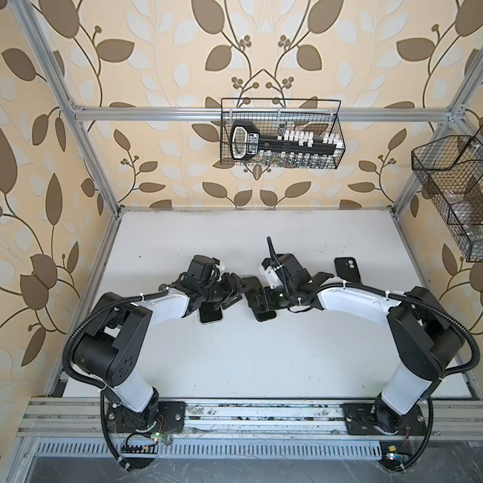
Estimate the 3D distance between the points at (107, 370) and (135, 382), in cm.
14.5
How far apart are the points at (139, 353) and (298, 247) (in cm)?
73.4
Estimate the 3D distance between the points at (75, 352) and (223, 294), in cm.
40.8
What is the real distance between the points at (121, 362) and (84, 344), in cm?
7.0
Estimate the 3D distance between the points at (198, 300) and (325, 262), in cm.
54.2
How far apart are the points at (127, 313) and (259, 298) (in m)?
0.395
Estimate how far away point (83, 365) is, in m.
0.468
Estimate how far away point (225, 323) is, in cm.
92.3
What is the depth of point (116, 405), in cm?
58.4
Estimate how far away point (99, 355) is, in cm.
46.5
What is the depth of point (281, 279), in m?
0.734
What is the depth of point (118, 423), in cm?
74.3
